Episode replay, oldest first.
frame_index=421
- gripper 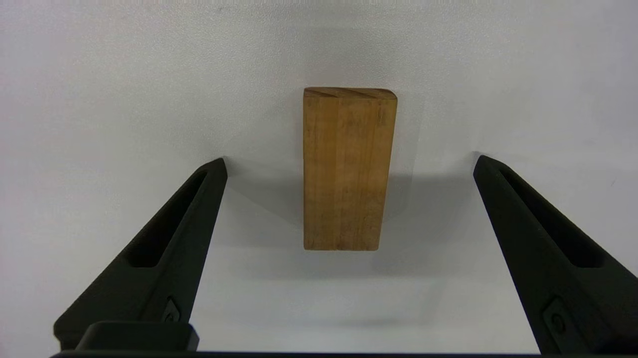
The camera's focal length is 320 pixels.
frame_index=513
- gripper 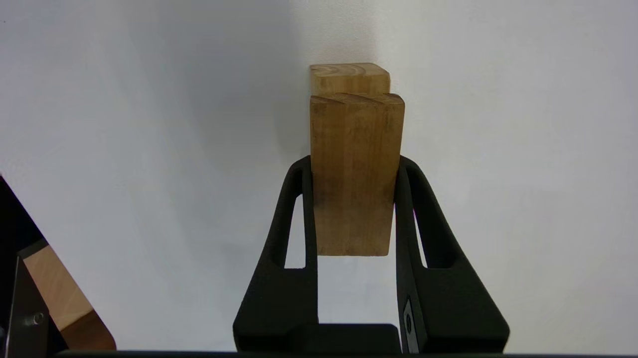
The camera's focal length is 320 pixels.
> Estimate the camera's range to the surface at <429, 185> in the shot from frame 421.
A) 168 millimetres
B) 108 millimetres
A
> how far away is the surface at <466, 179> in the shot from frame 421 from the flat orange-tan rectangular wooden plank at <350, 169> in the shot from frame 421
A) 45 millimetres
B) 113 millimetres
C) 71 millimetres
C
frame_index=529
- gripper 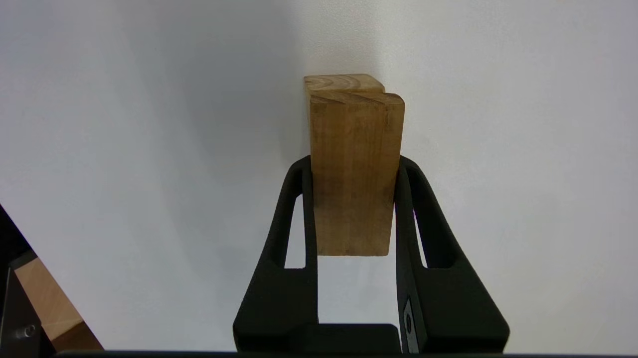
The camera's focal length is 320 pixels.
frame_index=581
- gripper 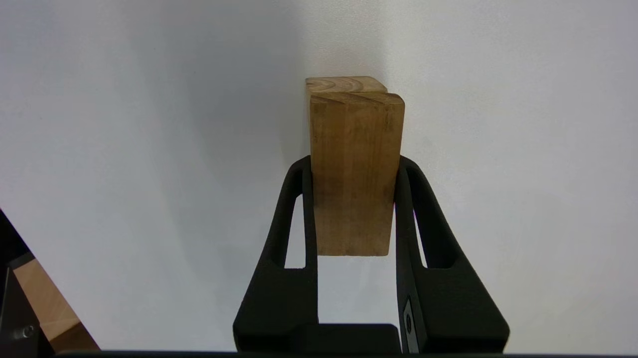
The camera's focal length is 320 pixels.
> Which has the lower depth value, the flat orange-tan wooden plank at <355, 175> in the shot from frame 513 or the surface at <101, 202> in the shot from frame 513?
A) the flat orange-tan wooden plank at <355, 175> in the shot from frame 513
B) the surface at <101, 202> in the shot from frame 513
A
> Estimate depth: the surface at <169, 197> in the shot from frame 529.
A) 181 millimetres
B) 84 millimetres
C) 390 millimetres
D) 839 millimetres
A
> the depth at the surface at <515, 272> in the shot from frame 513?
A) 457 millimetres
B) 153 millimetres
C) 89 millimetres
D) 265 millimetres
D
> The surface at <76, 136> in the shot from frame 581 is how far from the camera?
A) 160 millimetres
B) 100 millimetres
A
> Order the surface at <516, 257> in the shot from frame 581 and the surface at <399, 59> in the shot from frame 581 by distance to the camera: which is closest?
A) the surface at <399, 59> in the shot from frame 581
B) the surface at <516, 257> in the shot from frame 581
A
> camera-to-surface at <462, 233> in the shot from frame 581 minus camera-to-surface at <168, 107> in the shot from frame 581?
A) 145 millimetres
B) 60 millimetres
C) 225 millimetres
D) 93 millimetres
B
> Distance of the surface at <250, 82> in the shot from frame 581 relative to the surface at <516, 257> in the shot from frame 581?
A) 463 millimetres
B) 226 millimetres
B
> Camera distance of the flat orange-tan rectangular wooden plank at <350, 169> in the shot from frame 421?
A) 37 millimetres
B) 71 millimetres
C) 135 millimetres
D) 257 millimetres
C
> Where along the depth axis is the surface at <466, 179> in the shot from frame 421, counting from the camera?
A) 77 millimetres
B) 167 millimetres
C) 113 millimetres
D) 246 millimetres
B
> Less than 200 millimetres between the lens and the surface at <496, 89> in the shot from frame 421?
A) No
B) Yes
B
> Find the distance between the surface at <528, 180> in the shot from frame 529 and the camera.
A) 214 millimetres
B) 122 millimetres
A
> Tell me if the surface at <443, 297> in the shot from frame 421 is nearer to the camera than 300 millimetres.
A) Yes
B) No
A
